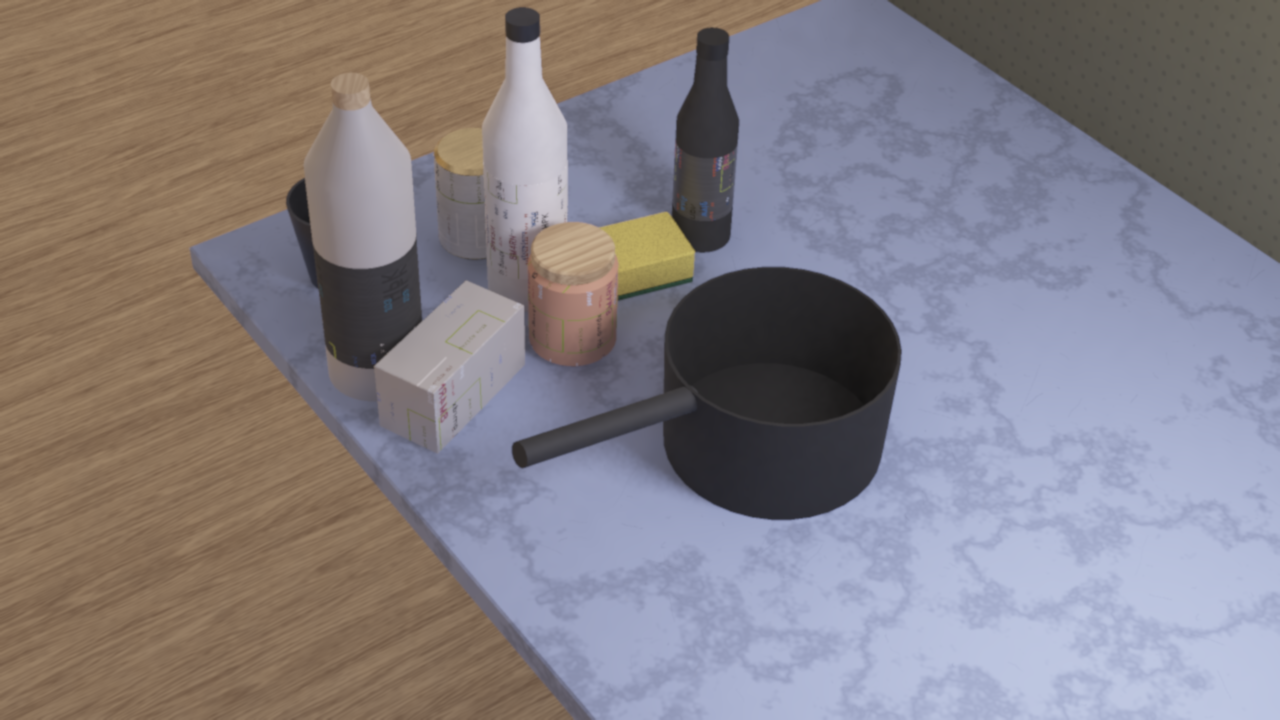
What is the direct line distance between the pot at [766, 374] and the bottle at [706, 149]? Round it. 22 cm
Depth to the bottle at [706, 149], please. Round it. 173 cm
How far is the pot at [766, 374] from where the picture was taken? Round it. 168 cm
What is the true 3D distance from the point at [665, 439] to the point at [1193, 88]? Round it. 67 cm
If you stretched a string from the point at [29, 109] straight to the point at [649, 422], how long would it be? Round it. 231 cm
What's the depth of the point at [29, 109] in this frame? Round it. 342 cm
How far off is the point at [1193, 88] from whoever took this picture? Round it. 183 cm
